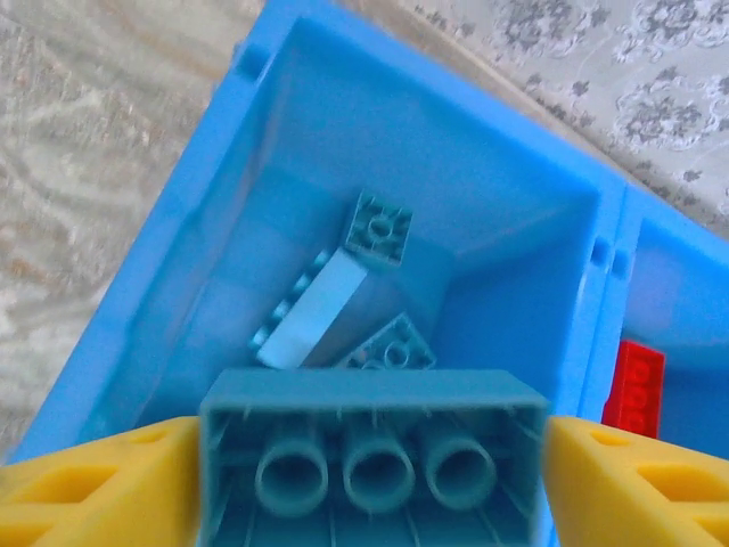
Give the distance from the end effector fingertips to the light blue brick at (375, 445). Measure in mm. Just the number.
15
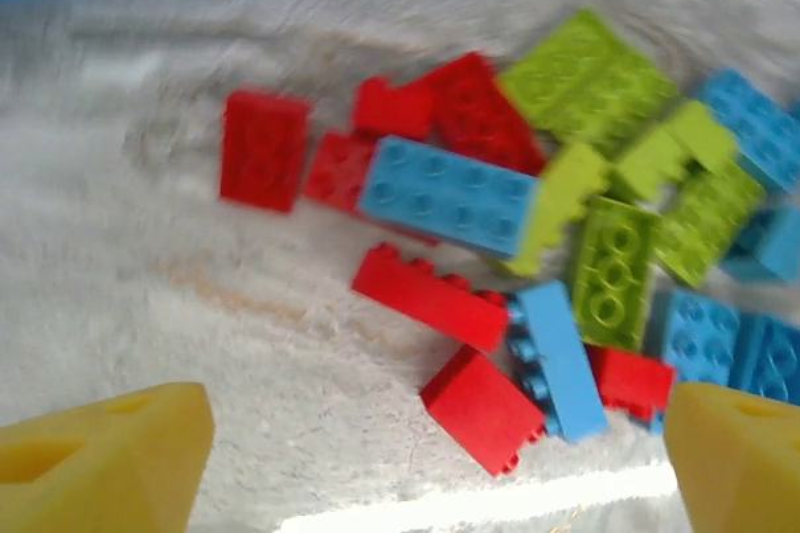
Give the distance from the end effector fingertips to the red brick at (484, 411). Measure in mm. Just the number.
121
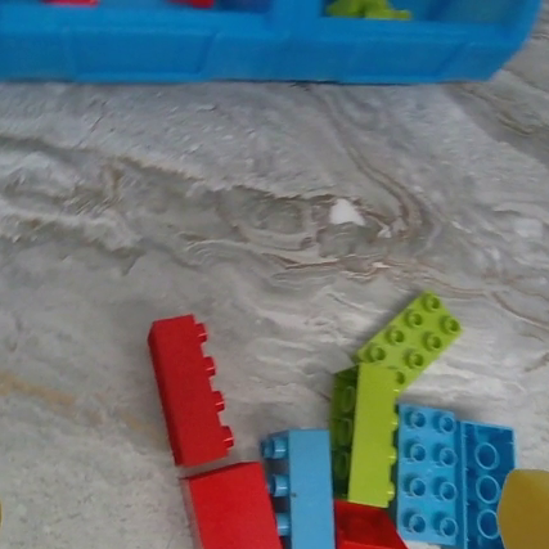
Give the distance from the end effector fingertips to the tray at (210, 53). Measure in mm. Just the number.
237
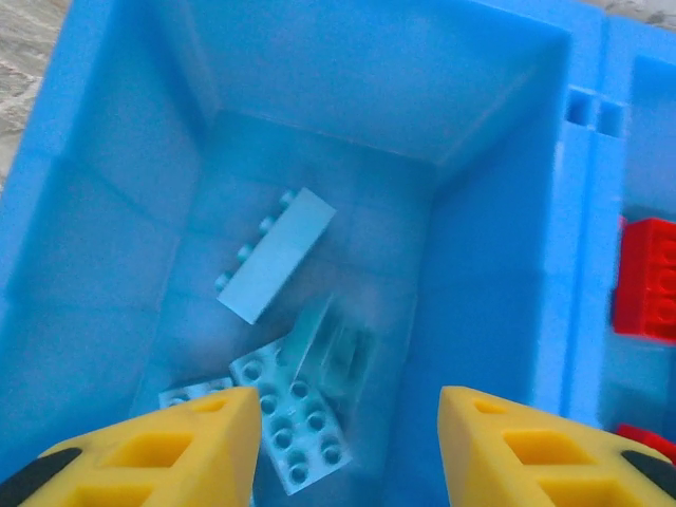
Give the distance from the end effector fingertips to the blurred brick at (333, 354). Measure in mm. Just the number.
116
